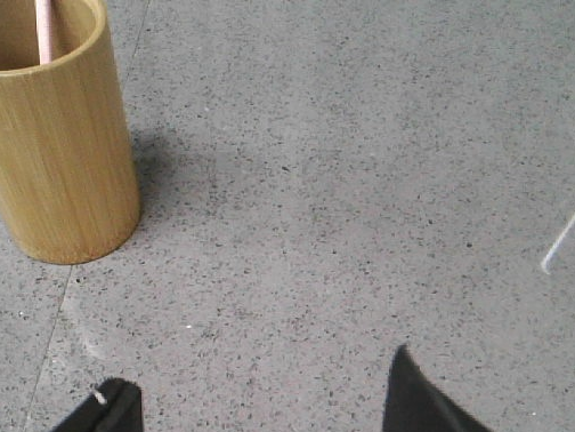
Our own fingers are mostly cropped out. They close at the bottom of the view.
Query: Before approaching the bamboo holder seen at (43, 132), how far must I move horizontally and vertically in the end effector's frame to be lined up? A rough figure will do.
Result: Go 10cm to the left and 4cm up.
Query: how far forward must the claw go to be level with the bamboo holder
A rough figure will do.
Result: About 16cm.
